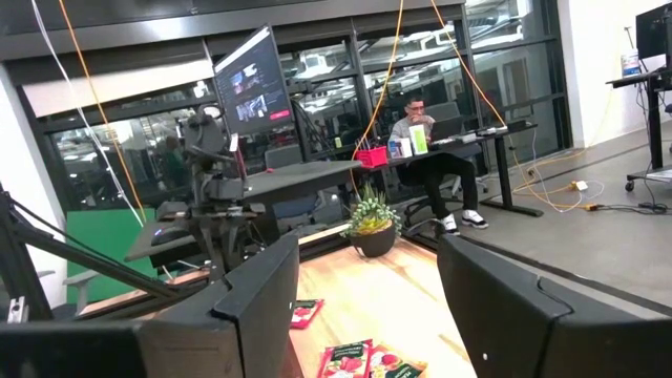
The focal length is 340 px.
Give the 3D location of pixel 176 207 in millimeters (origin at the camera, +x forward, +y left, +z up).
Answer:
(555, 271, -29)

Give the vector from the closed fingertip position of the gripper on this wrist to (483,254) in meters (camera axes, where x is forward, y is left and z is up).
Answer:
(-0.022, -0.026, 0.002)

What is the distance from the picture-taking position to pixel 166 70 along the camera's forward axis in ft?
11.54

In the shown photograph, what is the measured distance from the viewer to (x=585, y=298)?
0.07 meters

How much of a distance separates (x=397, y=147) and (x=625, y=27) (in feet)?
14.27

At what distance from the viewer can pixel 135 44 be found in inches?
134.15

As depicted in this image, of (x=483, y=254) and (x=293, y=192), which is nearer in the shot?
(x=483, y=254)

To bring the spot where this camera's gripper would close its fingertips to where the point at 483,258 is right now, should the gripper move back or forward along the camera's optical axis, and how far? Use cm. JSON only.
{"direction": "back", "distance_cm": 2.5}

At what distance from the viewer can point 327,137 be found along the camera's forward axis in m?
3.79

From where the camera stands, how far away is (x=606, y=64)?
4607 millimetres

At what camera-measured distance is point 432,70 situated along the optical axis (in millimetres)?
4257

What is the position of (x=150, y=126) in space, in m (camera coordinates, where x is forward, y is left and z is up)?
(3.556, 2.018, 0.665)

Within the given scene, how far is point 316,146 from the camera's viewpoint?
3647 mm

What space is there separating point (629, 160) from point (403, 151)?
3.13m

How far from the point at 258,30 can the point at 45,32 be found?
3.43 metres

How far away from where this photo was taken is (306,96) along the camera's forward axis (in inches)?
154.93

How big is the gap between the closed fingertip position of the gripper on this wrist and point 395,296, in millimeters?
458

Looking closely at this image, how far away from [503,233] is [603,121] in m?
3.26

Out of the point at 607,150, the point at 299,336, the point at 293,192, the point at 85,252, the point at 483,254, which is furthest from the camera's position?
the point at 607,150

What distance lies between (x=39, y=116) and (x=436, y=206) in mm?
3980

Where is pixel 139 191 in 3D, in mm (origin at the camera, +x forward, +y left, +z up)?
(3561, 2143, -20)

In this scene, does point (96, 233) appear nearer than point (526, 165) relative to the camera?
Yes

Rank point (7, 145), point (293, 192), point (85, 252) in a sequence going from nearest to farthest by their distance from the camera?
point (85, 252) → point (293, 192) → point (7, 145)

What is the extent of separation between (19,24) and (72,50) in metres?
0.45

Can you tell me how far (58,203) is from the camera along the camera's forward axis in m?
3.39

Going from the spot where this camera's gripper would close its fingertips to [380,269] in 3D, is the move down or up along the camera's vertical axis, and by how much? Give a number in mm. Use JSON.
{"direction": "down", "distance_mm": 133}

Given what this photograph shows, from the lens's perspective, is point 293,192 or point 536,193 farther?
point 536,193
